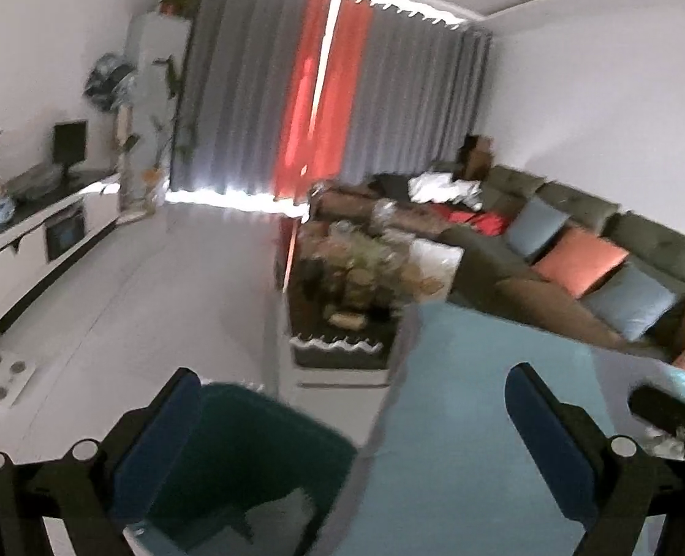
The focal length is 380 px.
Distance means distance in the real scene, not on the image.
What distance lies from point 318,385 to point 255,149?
122.65 inches

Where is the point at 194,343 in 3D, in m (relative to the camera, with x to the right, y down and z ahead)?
(-0.637, 0.286, 1.524)

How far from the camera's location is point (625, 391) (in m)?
0.37

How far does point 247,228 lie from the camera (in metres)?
3.02

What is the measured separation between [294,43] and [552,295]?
10.320 ft

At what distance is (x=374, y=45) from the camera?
321.4 centimetres

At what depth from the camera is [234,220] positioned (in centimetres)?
318.0

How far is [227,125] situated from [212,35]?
3.108 ft

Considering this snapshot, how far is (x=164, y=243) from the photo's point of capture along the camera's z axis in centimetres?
242.9

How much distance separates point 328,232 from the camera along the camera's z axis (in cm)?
165.1

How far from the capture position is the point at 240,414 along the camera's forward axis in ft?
1.22

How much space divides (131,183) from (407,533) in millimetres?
3303

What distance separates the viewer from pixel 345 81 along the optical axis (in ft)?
10.96

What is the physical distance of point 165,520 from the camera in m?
0.34

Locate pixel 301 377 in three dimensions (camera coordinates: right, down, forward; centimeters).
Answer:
(-9.7, 23.6, 87.3)

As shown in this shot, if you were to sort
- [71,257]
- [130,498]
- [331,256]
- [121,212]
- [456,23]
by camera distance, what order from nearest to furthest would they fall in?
[130,498] → [331,256] → [71,257] → [121,212] → [456,23]

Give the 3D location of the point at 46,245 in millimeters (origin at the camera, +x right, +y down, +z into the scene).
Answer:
(-1534, -148, 1500)

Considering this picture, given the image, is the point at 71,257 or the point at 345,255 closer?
the point at 345,255

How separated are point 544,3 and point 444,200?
1.98 meters

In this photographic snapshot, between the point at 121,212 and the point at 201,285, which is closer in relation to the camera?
the point at 201,285

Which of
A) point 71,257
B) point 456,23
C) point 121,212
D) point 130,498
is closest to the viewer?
point 130,498

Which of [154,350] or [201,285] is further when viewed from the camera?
[201,285]

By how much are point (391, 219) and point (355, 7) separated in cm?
263.6
